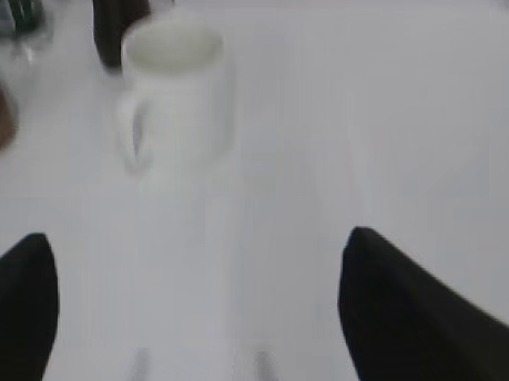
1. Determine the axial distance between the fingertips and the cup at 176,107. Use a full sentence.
The approach depth from the fingertips to the cup at 176,107 is about 0.27 metres.
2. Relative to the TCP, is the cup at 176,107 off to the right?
no
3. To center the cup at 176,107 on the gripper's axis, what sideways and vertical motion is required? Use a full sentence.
To center the cup at 176,107 on the tool axis, the gripper moves 0.01 metres to the left and 0.05 metres down.
